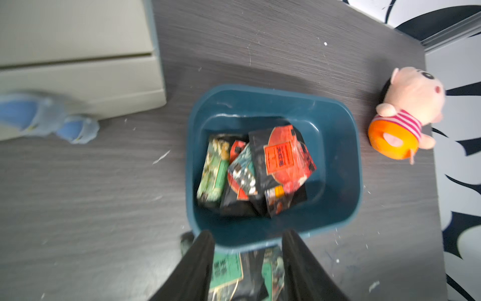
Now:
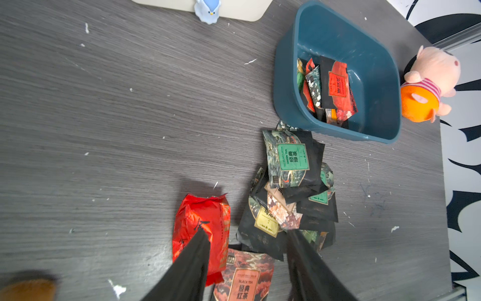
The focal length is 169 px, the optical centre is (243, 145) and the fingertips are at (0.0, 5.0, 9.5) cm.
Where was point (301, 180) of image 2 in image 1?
[231, 295]
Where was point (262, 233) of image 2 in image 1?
out of view
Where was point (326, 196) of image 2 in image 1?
[271, 293]
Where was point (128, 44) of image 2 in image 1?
out of view
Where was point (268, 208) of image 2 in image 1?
out of view
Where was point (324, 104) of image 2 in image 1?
[261, 186]
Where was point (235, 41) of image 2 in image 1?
[136, 139]
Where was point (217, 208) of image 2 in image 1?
out of view
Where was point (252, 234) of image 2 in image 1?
out of view
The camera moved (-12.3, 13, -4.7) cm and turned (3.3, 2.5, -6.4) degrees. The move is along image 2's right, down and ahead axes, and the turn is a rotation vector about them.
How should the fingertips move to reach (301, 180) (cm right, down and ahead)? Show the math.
In image 1: (231, 295)
Lens distortion: small
Without the rotation = (231, 295) rotated by (-3.3, -2.5, 6.4) degrees = (204, 312)
Shift in y = 312 − 180 = 132 px
Pixels from centre = 312 − 145 = 167 px
Depth = (focal length × move down − pixels from centre × move ahead) ÷ shift = (169 × 13 − 167 × (-4.7)) ÷ 132 = (2197 − (-784.9)) ÷ 132 = 2981.9 ÷ 132 = 22.6 cm
Right of the camera ≈ 7.7 cm
Down from the camera ≈ 4.4 cm
From the fingertips = (right, down, depth) − fingertips = (7.7, 4.4, 22.6) − (0.0, 5.0, 9.5) = (7.7, -0.6, 13.1) cm
Would the fingertips close on that exact spot? no
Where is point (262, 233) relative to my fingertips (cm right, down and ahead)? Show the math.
In image 1: out of view, so can't triangulate
Estimated depth ≈ 21.3 cm
Right of the camera ≈ 2.4 cm
Down from the camera ≈ 10.4 cm
From the fingertips = (right, down, depth) − fingertips = (2.4, 10.4, 21.3) − (0.0, 5.0, 9.5) = (2.4, 5.4, 11.8) cm
Would the fingertips close on that exact spot? no
